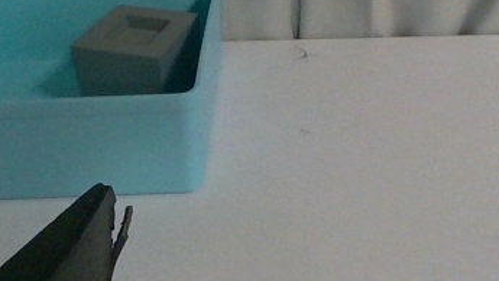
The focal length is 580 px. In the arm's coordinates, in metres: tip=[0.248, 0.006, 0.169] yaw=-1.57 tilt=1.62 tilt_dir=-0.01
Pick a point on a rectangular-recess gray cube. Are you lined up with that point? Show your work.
Rectangular-recess gray cube: at (128, 55)
Spot straight below the gripper: below the image
Gap right in the image ≈ -0.143 m
Gap up in the image ≈ 0.365 m
Image right, in the arm's axes = (cos(yaw), sin(yaw)) = (cos(-1.57), sin(-1.57)) = (0.001, -1.000)
Image up, in the arm's axes = (-sin(yaw), cos(yaw)) = (1.000, 0.001)
Move = gap right * image right + gap up * image up = -0.143 * (0.001, -1.000) + 0.365 * (1.000, 0.001) = (0.365, 0.143) m
New position = tip + move = (0.248, 0.006) + (0.365, 0.143) = (0.613, 0.149) m
Distance to move = sqrt(0.365^2 + 0.143^2) = 0.392 m
Lined up (within 0.02 m)? 0.392 >= 0.02, so no
